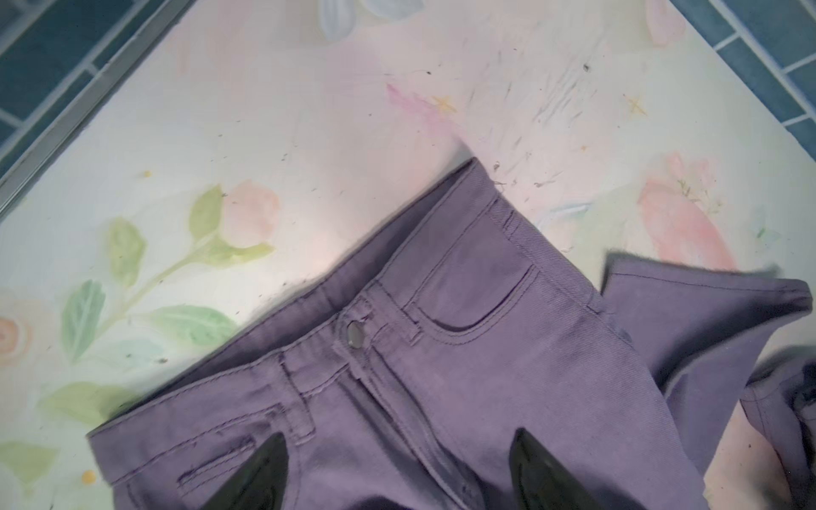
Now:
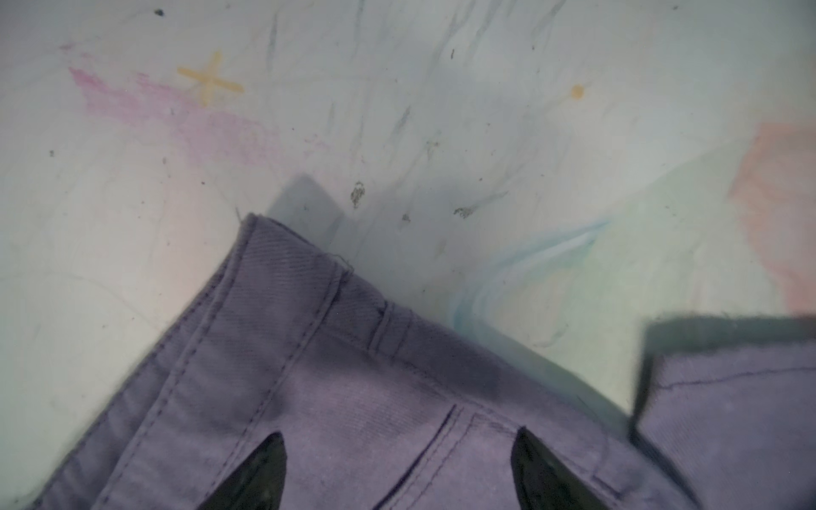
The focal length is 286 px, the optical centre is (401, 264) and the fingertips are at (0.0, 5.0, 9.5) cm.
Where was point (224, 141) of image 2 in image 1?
[445, 130]
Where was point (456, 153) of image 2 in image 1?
[537, 160]
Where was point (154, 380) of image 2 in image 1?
[411, 218]
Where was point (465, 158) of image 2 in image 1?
[540, 162]
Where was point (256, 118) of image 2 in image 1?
[460, 124]
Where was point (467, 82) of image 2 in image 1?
[544, 133]
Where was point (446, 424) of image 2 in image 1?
[527, 273]
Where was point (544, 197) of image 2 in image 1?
[569, 187]
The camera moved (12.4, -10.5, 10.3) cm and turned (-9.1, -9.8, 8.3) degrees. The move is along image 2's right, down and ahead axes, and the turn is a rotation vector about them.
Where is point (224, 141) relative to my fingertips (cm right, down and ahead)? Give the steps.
Same point in image 1: (445, 130)
Lens distortion: small
Without the rotation = (445, 130) rotated by (9.1, 9.8, -8.3) degrees = (477, 53)
Disparity in x = 477 − 224 = 253 px
Pixels from centre = 477 − 401 = 76 px
Depth = (focal length × move right − pixels from centre × move ahead) / disparity = (286 × 12.4 − 76 × 10.3) / 253 = (3546.4 − 782.8) / 253 = 2763.6 / 253 = 10.9 cm
Right of the camera ≈ -6.8 cm
Down from the camera ≈ -4.4 cm
Offset = (right, down, depth) − fingertips = (-6.8, -4.4, 10.9) − (0.0, 5.0, 9.5) = (-6.8, -9.4, 1.4) cm
Between the fingers? no
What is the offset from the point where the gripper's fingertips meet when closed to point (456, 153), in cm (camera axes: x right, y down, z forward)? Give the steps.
Same point in image 1: (537, 160)
Lens distortion: small
Without the rotation = (537, 160) rotated by (9.1, 9.8, -8.3) degrees = (594, 63)
Disparity in x = 594 − 456 = 138 px
Pixels from centre = 594 − 401 = 193 px
Depth = (focal length × move right − pixels from centre × move ahead) / disparity = (286 × 12.4 − 193 × 10.3) / 138 = (3546.4 − 1987.9) / 138 = 1558.5 / 138 = 11.3 cm
Right of the camera ≈ 2.2 cm
Down from the camera ≈ -4.1 cm
Offset = (right, down, depth) − fingertips = (2.2, -4.1, 11.3) − (0.0, 5.0, 9.5) = (2.2, -9.1, 1.8) cm
Between the fingers? no
